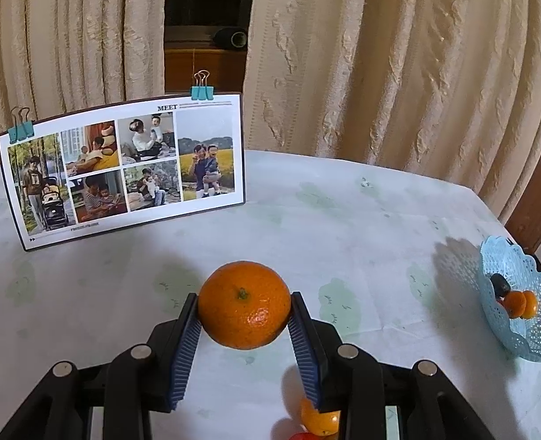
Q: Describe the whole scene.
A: A black gripper reaches over a white tabletop with an orange fruit at its fingertips, and more round fruit-like items are partly visible near the bottom edge. A sheet of photos with clips on top stands at the left, and a light blue bowl with a few items in it sits at the right edge. Beige curtains hang behind the table.
Q: What's the depth of the pale patterned cloth @ (358, 225) in this frame in centimeters?
A: approx. 36.1 cm
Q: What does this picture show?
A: A dark gripper is holding a round orange fruit above a white table, with a sheet of photos standing behind it and a blue bowl off to the right.
Q: In this picture, how far from the camera is the photo collage board @ (124, 174) in centimeters?
A: approx. 26.6 cm
Q: Which is the more distant of the small orange fruit @ (318, 421) and pixel (148, 55)?
A: pixel (148, 55)
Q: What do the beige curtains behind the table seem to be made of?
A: Woven fabric
